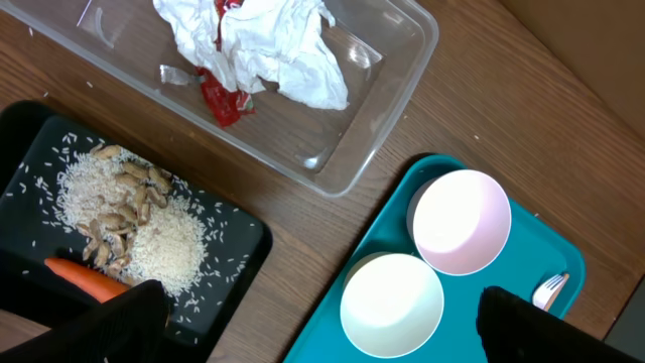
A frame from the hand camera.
fingertip distance (the black tray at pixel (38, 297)): 38 cm
measured depth of the carrot: 33 cm
L/R of the carrot w.r.t. gripper: left
